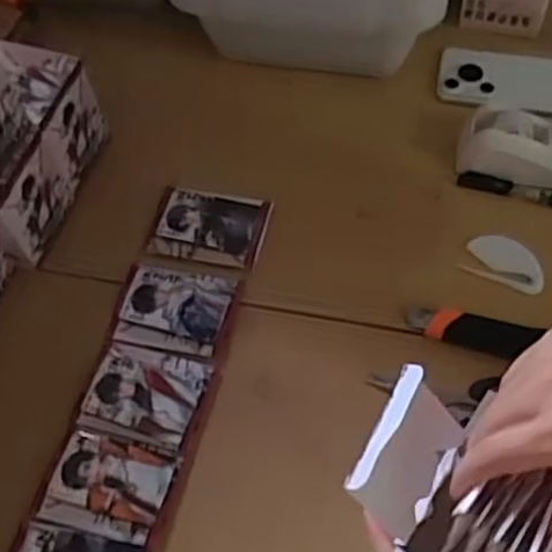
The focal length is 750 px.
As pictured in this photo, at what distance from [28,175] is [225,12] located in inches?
9.02

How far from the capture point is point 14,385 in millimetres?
640

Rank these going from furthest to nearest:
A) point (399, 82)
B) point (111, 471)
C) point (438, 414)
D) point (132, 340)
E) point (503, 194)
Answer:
point (399, 82) → point (503, 194) → point (132, 340) → point (111, 471) → point (438, 414)

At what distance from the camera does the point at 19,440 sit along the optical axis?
627 mm

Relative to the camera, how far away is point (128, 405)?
1.965ft

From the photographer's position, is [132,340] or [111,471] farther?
[132,340]

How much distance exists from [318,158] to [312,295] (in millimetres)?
150

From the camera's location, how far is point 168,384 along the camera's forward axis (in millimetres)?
605

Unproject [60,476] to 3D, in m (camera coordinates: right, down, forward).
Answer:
(-0.163, 0.152, 0.581)

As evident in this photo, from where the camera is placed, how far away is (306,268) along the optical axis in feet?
2.204

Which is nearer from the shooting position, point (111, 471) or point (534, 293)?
point (111, 471)

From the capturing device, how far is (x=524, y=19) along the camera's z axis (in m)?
0.780

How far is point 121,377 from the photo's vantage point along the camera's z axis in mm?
610

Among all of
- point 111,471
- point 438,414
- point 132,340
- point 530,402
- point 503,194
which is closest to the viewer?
point 530,402

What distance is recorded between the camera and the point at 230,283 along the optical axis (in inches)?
25.80

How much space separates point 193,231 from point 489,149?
27.9 cm

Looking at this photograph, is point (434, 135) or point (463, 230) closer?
point (463, 230)

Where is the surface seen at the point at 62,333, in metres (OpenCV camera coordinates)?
(-0.186, 0.050, 0.660)

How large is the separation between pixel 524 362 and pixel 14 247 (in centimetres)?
45.9

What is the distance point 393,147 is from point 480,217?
119 mm

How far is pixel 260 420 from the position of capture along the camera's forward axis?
60.2cm

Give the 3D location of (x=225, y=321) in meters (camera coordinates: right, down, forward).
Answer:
(-0.043, 0.039, 0.649)

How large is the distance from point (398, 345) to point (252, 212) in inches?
7.10
